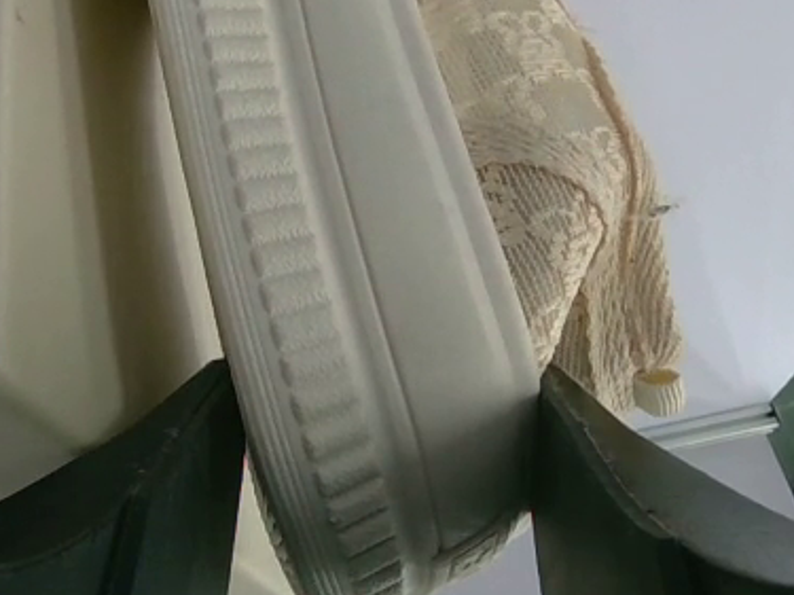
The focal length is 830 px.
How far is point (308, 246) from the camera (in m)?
0.119
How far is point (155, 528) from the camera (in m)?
0.084
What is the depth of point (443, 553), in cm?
12.2
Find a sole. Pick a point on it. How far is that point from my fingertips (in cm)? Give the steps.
Where the fingertips would meet: pixel (382, 374), depth ≈ 14.9 cm
Sole: pixel (369, 310), depth ≈ 11.9 cm
Forward = object depth − fingertip depth = 11.9 − 14.9 = -3.0 cm
Right of the fingertips ≈ -0.2 cm
Down from the fingertips ≈ -1.3 cm
Total distance = √(forward² + right² + down²) = √((-3.0)² + (-0.2)² + (-1.3)²) = 3.3 cm
